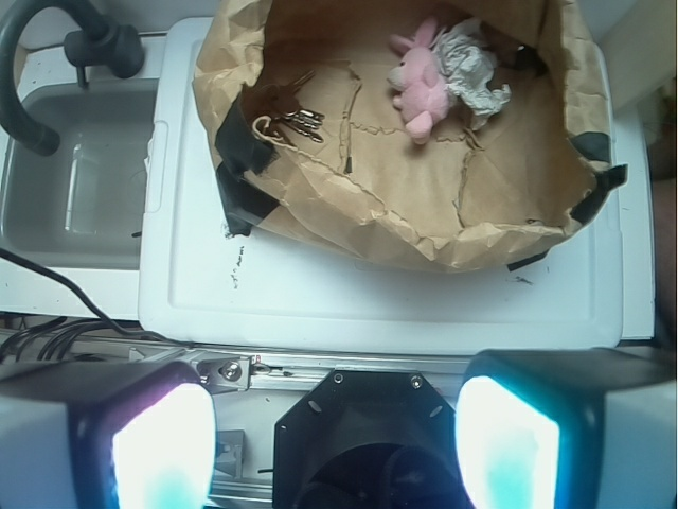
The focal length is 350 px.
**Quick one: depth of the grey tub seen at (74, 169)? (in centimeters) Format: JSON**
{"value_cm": 34.2}

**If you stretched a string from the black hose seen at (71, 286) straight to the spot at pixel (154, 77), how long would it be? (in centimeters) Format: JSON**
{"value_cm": 20.3}

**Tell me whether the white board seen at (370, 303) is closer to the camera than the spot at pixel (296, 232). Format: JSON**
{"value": false}

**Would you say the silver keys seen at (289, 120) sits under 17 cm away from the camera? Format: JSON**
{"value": false}

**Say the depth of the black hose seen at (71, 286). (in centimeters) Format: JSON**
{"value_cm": 29.2}

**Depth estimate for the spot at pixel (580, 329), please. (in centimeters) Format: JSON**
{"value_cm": 27.4}

